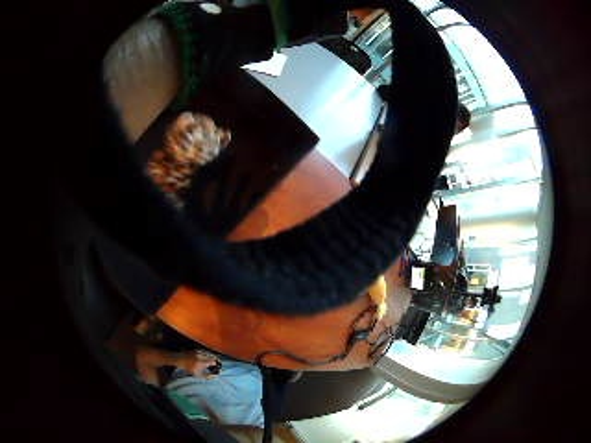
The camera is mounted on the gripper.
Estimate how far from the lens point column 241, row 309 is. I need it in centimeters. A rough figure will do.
Point column 241, row 309 sits about 28 centimeters away.
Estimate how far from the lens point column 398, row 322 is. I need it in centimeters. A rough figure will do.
Point column 398, row 322 sits about 53 centimeters away.
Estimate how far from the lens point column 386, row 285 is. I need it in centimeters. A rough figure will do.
Point column 386, row 285 sits about 49 centimeters away.
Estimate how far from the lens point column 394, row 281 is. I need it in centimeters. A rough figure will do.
Point column 394, row 281 sits about 51 centimeters away.
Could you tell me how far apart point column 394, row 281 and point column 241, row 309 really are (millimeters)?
It comes to 604 millimeters.
